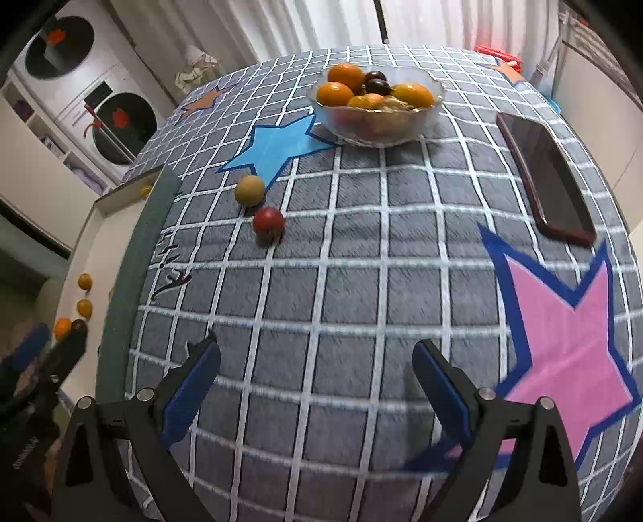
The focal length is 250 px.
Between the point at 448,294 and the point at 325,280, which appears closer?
the point at 448,294

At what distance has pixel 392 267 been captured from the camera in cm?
14.7

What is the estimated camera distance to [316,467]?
0.360 ft

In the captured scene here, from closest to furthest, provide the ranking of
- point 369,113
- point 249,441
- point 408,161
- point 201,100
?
1. point 249,441
2. point 369,113
3. point 408,161
4. point 201,100

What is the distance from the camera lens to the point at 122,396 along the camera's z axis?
15.3cm

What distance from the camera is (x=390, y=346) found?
0.129m

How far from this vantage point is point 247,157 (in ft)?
0.771

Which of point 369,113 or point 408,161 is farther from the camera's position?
point 408,161

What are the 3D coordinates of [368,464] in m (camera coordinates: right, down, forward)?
(0.029, 0.105, 0.104)

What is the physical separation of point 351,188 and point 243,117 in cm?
22.7

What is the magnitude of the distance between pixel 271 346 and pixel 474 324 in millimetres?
124

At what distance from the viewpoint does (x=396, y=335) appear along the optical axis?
0.131 m

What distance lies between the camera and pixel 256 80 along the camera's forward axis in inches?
14.00

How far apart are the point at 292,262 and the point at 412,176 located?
0.114 m

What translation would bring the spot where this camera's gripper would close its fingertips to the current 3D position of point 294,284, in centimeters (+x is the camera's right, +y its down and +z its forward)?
(-1.5, -3.0, 3.1)

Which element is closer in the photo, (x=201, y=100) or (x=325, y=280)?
(x=325, y=280)

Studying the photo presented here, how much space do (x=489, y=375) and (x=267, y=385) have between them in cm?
13.2

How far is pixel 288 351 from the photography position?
0.144m

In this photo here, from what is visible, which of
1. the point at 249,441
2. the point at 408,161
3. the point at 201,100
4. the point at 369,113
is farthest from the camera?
the point at 201,100

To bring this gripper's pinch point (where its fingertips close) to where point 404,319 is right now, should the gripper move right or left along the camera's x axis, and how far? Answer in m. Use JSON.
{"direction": "right", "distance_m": 0.050}

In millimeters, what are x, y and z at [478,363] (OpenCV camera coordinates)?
(92, 51, 111)

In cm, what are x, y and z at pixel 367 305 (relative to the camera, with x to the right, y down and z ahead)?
(3.0, 1.9, 14.2)

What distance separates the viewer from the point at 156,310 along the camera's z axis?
0.598 ft

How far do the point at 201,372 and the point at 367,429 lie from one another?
0.298 ft

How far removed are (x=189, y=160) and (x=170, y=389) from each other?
0.998ft

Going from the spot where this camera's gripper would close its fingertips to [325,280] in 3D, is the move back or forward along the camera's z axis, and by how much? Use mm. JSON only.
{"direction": "forward", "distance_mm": 27}

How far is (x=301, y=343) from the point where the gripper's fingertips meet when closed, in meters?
0.018
